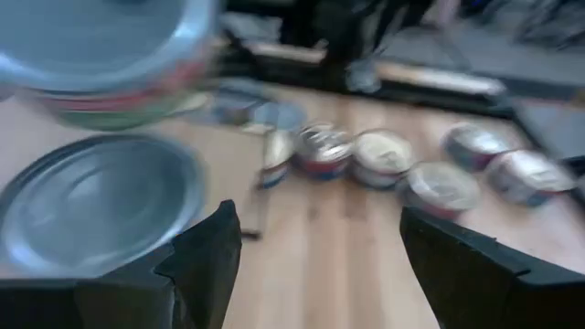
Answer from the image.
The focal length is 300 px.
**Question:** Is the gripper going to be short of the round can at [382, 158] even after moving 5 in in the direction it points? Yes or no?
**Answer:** Yes.

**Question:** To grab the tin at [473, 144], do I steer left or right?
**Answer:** Right.

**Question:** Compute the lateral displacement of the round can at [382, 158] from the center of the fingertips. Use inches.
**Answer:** Right: 4.1 in.

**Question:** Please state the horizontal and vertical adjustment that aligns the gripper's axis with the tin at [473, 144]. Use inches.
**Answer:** Right: 10.3 in / down: 2.9 in.

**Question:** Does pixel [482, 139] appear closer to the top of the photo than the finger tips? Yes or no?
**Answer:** Yes.

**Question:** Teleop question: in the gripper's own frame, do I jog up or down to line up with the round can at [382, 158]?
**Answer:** Down.

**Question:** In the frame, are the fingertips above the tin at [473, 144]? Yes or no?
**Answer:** No.

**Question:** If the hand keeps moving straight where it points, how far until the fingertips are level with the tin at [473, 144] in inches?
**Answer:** ~13.5 in.

